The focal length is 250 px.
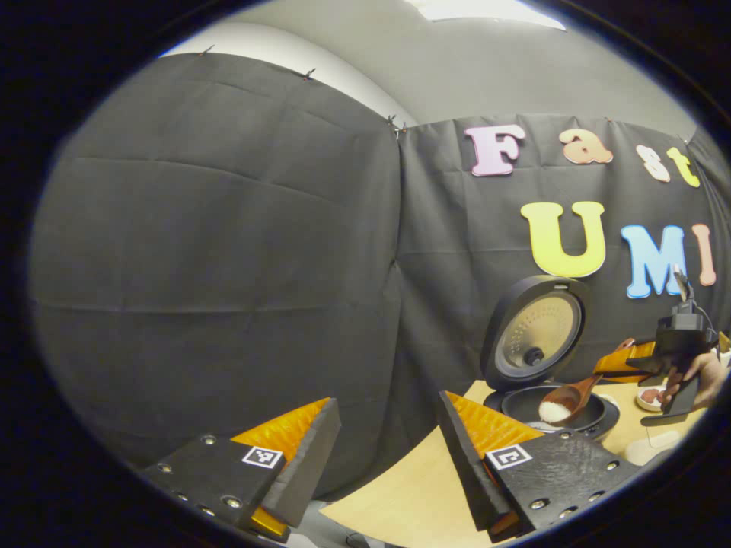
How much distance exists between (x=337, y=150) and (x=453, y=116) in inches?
101.92

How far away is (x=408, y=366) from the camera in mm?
1001

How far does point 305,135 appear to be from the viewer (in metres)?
0.721

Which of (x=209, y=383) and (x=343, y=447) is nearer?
(x=209, y=383)

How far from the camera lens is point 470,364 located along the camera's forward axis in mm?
869

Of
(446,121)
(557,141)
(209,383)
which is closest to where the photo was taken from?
(209,383)

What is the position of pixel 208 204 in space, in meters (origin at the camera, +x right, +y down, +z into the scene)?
(-0.392, -0.193, 0.485)

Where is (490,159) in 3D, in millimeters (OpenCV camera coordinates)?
(561, -607, 894)

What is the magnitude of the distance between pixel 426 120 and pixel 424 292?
9.687 feet

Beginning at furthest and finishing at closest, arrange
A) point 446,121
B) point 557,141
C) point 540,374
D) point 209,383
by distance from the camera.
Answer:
1. point 446,121
2. point 557,141
3. point 209,383
4. point 540,374

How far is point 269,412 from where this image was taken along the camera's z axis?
0.549m

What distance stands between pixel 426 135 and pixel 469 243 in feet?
2.485

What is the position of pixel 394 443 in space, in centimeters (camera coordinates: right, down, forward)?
(12.0, 99.0, 95.7)

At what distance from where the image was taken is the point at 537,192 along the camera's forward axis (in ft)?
2.516

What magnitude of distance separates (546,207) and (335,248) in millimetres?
848

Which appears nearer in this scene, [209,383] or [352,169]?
[209,383]

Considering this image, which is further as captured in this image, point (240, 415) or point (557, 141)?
point (557, 141)

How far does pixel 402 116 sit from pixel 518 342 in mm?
2962

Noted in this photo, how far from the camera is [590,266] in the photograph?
608 mm

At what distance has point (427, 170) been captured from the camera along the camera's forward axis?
1062mm

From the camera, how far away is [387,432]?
0.939 meters

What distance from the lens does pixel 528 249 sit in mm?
776

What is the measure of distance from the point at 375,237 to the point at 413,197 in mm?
318
